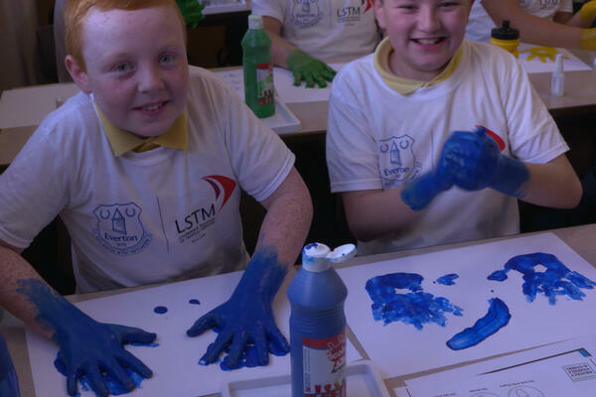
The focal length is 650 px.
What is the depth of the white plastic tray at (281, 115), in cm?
180.7
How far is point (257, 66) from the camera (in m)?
1.805
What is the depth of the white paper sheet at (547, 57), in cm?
220.5
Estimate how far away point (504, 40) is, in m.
2.021
